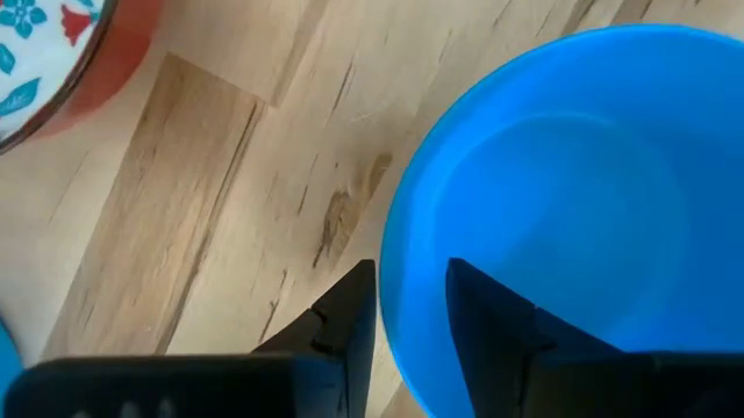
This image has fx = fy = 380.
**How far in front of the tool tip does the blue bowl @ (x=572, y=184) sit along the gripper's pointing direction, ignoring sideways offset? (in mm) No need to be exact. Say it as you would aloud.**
Twenty-eight millimetres

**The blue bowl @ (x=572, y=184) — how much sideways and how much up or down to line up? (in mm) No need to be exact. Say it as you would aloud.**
Fifty-six millimetres right and nineteen millimetres up

